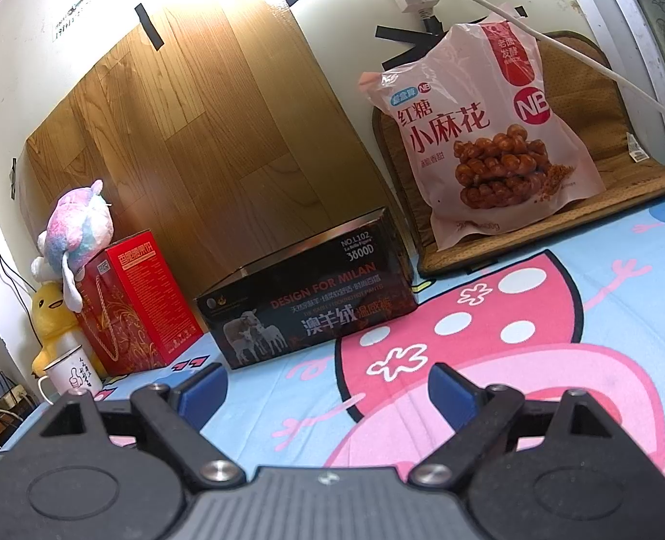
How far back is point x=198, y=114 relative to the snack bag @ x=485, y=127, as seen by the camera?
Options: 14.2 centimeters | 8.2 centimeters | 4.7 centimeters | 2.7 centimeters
14.2 centimeters
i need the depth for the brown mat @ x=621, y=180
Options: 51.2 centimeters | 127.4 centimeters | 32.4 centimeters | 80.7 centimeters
32.4 centimeters
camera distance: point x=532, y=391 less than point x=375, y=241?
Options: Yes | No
Yes
